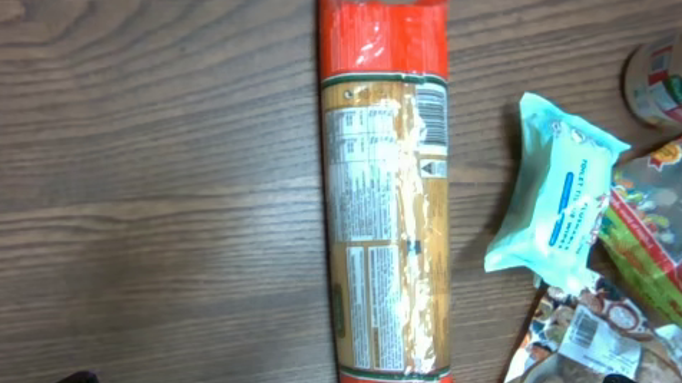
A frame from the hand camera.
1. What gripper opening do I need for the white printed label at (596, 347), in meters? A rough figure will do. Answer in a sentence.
I'd say 0.03 m.
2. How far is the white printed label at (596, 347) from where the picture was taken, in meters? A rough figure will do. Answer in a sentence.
It's 0.32 m away.
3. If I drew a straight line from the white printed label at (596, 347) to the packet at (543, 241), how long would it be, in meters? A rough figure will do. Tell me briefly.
Approximately 0.10 m.
